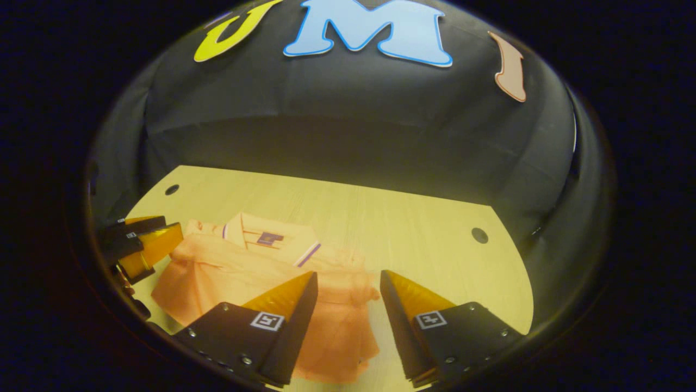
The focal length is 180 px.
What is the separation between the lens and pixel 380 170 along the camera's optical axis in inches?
15.77

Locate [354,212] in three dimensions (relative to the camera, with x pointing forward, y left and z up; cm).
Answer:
(35.3, -1.2, -2.8)

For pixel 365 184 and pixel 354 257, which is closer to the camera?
pixel 354 257

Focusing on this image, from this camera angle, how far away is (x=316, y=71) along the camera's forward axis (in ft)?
0.84

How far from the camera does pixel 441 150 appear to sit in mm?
349

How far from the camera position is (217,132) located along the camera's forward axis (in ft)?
1.13

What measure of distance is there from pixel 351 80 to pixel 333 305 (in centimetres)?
43.2

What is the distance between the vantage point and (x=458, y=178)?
390 millimetres

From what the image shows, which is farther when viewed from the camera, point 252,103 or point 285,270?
point 252,103

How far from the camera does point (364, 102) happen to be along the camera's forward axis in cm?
29.9

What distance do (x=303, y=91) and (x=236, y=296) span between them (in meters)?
0.43

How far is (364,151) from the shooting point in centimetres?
37.1

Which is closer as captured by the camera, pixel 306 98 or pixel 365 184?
pixel 306 98

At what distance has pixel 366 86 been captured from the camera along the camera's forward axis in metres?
0.27

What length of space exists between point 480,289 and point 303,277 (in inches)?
12.65

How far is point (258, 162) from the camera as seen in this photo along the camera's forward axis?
1.331ft

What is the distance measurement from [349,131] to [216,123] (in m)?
0.37

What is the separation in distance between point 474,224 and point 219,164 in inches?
29.35

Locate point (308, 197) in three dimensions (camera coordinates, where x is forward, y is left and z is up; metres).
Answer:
(0.371, 0.087, 0.006)

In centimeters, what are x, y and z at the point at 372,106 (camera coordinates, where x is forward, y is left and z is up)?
(30.4, -4.8, 21.4)

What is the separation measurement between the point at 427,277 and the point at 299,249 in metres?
0.22

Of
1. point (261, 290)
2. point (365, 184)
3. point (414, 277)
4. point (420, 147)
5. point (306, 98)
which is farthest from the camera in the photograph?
point (365, 184)

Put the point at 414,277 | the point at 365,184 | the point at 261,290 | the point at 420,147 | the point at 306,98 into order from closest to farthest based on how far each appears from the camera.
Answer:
1. the point at 261,290
2. the point at 414,277
3. the point at 306,98
4. the point at 420,147
5. the point at 365,184
